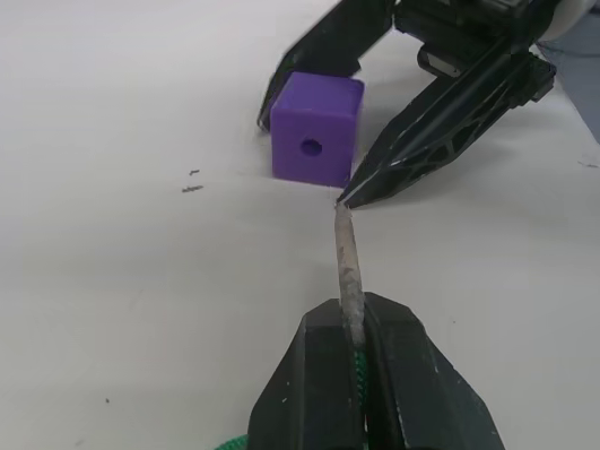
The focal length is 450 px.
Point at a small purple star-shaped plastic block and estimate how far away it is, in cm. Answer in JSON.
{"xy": [315, 110], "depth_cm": 14.8}
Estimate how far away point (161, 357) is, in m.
0.114
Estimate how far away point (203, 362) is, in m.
0.113
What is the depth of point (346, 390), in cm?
6.5
